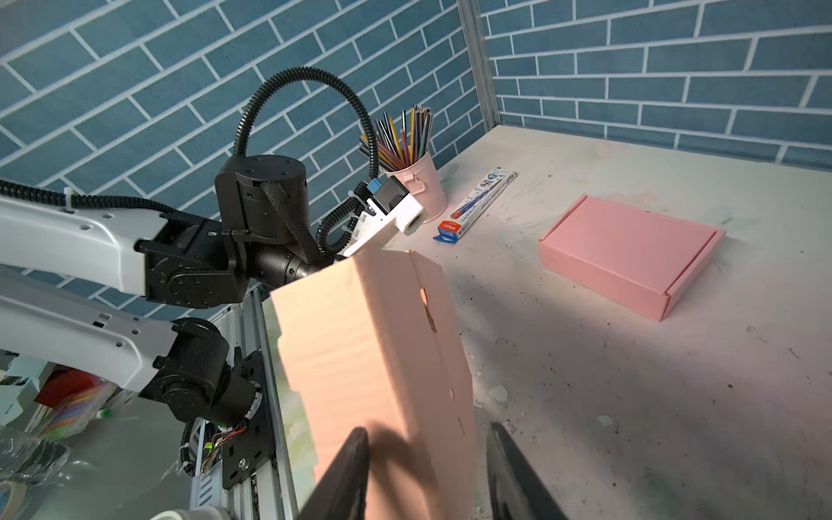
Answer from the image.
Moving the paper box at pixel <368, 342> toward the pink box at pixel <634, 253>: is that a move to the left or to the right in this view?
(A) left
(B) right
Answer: (B)
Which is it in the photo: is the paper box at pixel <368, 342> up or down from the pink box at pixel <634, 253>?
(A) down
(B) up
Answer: (A)
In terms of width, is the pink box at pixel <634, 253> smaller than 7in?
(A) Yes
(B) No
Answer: (A)
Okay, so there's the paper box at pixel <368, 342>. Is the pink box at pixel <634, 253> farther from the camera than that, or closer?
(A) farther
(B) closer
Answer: (A)
